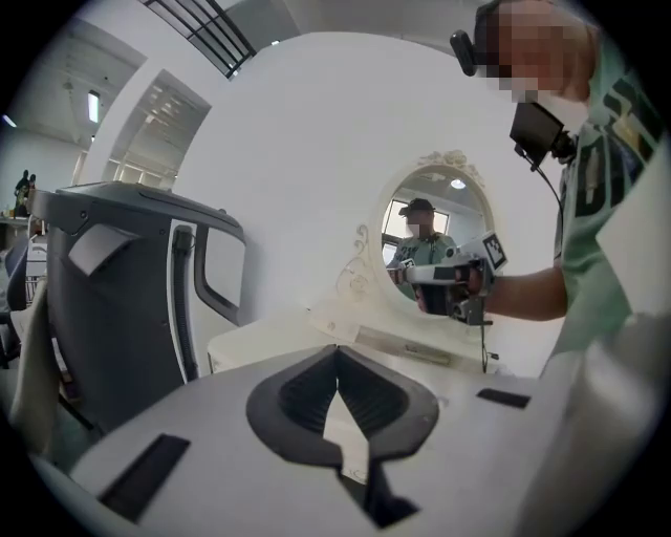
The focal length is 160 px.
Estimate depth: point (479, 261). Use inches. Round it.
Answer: 8 inches.
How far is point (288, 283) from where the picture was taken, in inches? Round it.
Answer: 28 inches.
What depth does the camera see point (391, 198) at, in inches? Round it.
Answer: 23 inches.
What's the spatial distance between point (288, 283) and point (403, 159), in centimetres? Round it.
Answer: 74 centimetres.
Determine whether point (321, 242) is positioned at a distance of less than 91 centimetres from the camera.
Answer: Yes.
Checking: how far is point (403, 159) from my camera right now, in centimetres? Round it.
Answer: 56 centimetres.
